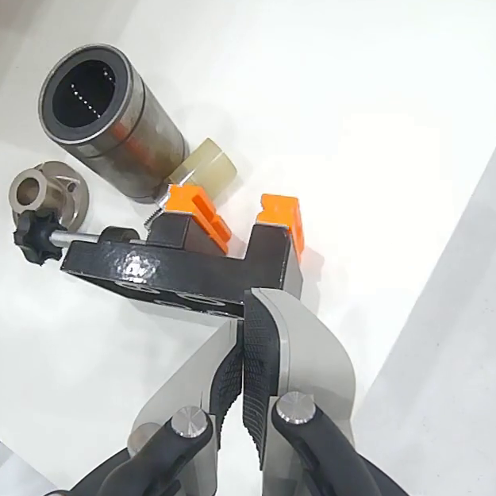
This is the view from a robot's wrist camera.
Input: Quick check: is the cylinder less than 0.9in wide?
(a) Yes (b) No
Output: b
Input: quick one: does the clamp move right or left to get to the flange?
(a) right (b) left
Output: b
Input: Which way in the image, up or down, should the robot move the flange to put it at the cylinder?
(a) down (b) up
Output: b
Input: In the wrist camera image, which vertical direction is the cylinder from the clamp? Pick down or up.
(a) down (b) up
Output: b
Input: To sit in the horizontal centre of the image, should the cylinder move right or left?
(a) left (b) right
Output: b
